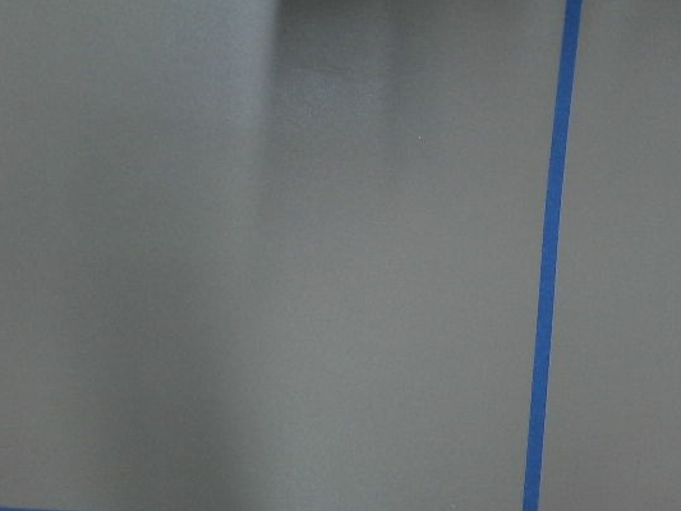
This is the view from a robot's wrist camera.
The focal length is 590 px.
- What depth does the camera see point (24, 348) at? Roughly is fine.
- roughly 34 cm
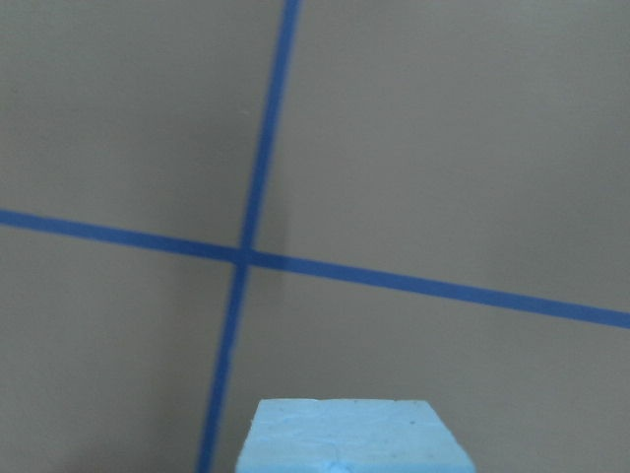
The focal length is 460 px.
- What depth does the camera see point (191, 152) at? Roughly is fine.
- roughly 27 cm
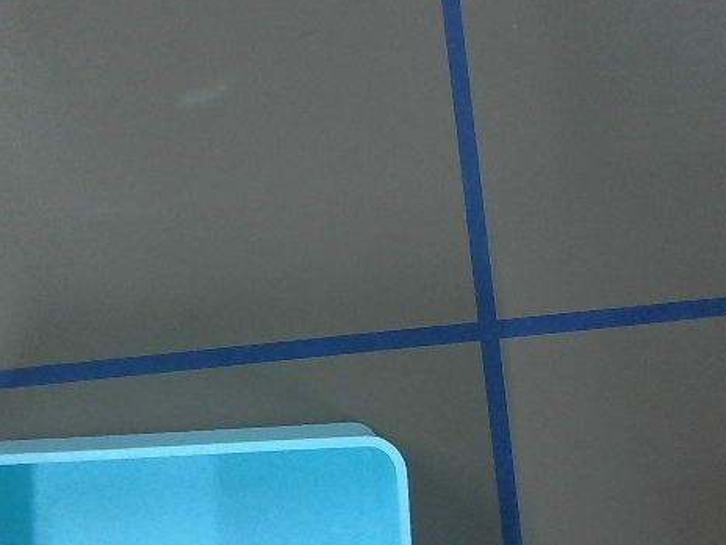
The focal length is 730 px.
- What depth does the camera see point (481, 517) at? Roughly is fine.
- roughly 39 cm
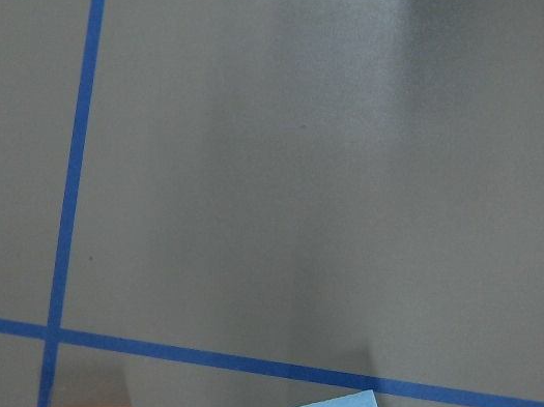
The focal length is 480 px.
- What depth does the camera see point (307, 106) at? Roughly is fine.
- roughly 32 cm
